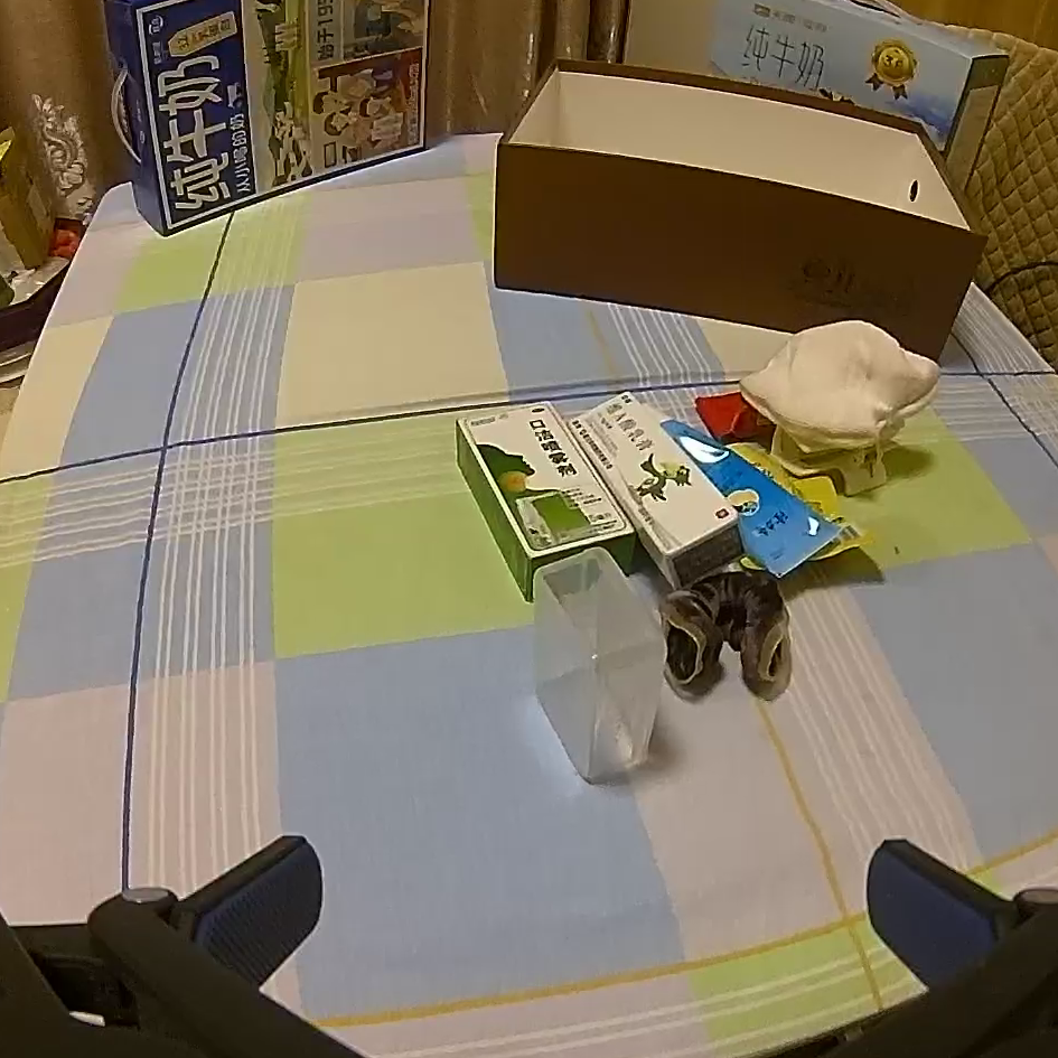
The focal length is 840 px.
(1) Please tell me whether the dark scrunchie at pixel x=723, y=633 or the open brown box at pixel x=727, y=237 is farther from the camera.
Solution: The open brown box
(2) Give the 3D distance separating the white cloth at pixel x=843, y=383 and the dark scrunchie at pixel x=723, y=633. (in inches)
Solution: 6.8 inches
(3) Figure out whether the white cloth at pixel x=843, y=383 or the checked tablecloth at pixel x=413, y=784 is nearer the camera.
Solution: The checked tablecloth
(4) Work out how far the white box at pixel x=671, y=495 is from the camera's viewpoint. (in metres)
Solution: 0.387 metres
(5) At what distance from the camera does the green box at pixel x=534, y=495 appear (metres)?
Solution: 0.414 metres
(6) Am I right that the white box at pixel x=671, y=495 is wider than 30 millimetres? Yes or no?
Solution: Yes
